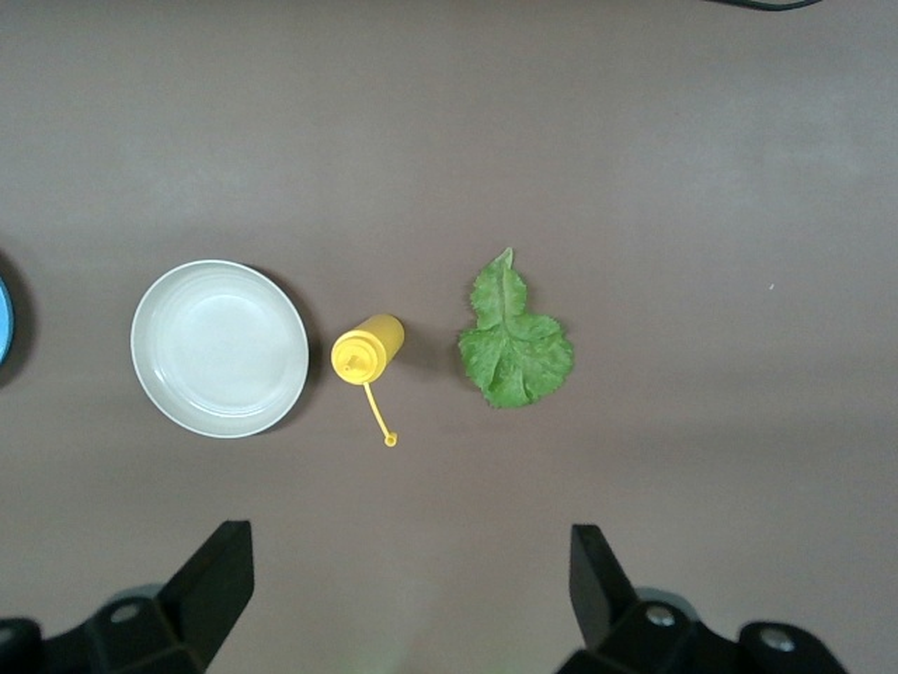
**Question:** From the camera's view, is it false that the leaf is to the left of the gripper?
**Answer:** yes

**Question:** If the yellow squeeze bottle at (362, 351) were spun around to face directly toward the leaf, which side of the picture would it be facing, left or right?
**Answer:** right

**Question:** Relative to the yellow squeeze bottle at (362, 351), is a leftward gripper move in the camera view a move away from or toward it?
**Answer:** toward

